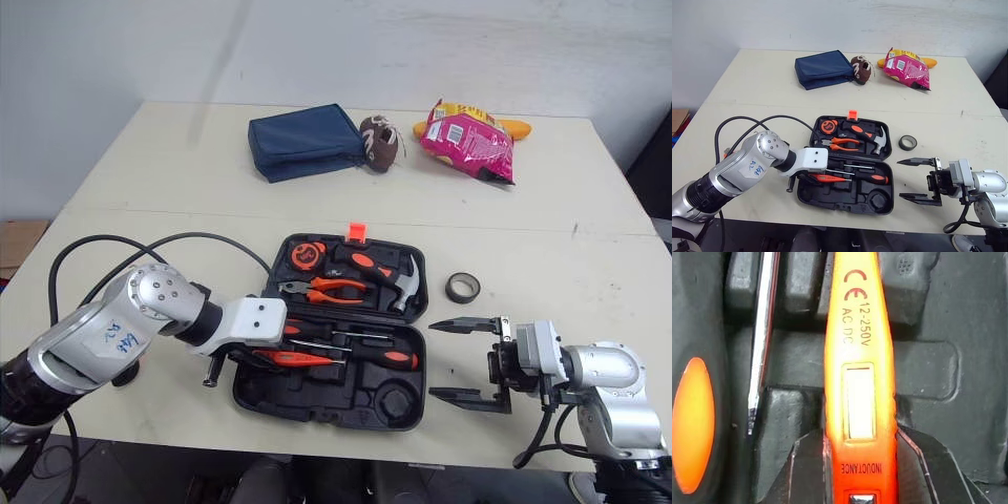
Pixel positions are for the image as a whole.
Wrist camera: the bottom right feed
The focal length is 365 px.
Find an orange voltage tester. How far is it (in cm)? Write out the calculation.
Location: (858, 340)
Edges: (824, 398), (895, 396)
Size in pixels = √((895 - 824)² + (398 - 396)²) = 71 px
True size ≈ 1.8 cm
Distance = focal length · true size / size in pixels = 365 · 1.8 / 71 = 9.3 cm
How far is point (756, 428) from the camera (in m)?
0.104
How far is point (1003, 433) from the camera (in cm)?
11.8
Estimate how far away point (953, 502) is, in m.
0.065
